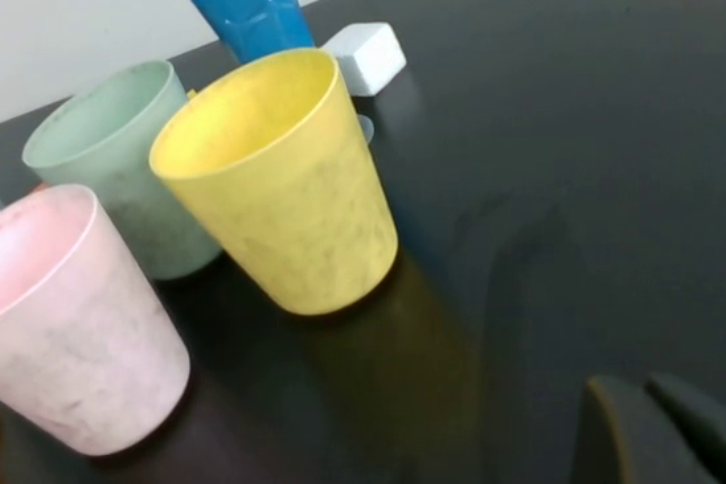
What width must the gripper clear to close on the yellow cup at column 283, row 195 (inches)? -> 2.7 inches
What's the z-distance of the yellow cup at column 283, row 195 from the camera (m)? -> 0.269 meters
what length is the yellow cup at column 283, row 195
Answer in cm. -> 10.7 centimeters
